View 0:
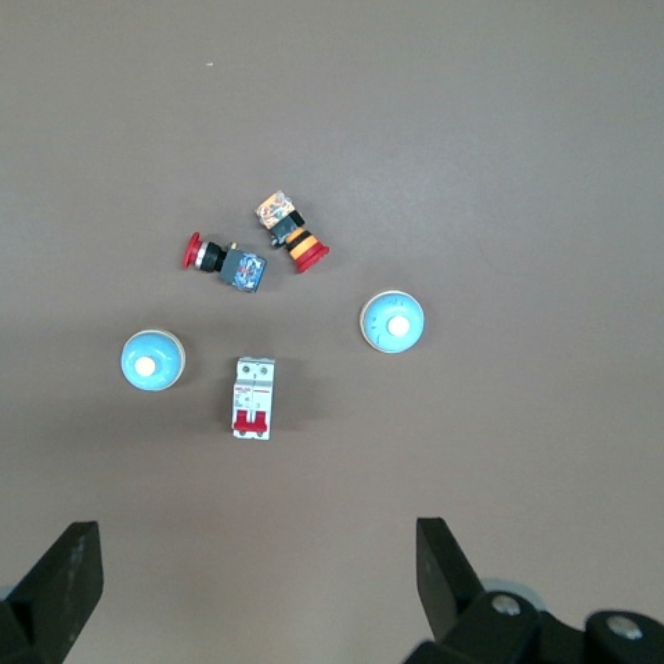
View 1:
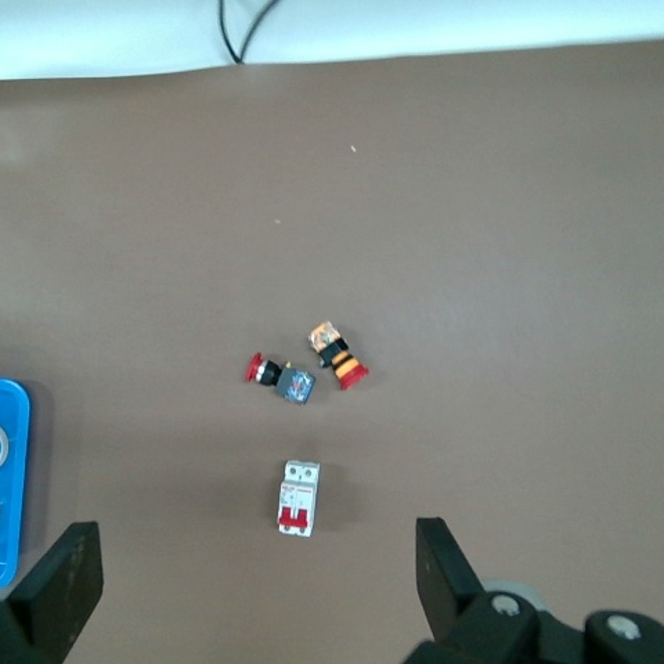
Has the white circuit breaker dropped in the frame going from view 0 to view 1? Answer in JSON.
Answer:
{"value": "yes"}
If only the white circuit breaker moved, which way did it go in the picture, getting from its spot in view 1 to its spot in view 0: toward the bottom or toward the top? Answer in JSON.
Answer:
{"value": "toward the top"}
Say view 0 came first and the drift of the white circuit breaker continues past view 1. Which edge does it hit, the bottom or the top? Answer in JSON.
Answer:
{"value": "the bottom"}
